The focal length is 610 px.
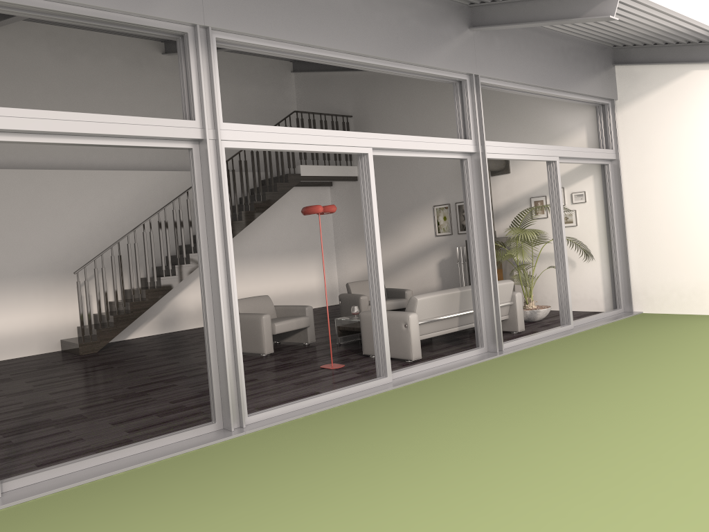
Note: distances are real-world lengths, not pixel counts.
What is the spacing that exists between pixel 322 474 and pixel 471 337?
4.63 meters

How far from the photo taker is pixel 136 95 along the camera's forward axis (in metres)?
12.2

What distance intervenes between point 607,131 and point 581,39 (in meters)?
1.40

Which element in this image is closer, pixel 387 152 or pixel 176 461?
pixel 176 461

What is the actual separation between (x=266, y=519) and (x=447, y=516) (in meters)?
0.90

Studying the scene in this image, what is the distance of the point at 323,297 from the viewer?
13700mm

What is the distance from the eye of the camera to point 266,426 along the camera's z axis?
466 cm

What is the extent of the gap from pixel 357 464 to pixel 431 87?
29.4ft

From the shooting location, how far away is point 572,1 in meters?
5.83

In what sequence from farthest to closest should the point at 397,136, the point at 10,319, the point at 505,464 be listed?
the point at 10,319 > the point at 397,136 > the point at 505,464

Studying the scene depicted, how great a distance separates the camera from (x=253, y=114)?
45.8 feet

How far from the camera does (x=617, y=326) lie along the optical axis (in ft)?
25.6

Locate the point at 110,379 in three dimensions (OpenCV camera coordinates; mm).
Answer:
(-2852, 1609, 7171)

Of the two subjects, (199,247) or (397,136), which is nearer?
(199,247)

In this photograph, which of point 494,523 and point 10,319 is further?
point 10,319

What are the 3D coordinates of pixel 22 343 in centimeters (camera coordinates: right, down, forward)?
(-529, 161, 977)

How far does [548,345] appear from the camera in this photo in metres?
6.97

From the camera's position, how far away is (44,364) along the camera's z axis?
877 centimetres

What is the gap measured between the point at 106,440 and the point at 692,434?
4.08 m

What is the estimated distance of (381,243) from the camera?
12.8 m

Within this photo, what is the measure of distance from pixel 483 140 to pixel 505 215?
3.87 metres

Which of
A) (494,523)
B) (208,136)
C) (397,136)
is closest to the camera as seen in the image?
(494,523)

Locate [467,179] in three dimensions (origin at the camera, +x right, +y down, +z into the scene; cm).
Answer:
(124, -70, 679)
